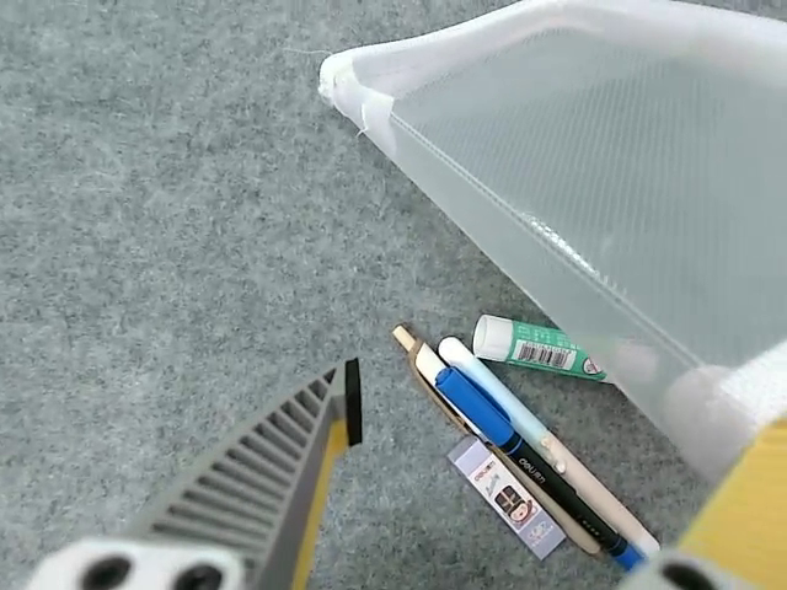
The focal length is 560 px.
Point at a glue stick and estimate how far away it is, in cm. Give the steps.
Position in the image: (534, 347)
Edges: (538, 369), (546, 326)
Span in pixels = √((546 − 538)² + (369 − 326)²) = 44 px
Physical span ≈ 1.9 cm
Distance from the camera = focal length × physical span ÷ span in pixels = 560 × 1.9 ÷ 44 = 24.2 cm
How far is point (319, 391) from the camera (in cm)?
11.5
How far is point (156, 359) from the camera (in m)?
0.24
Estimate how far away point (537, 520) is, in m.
0.25
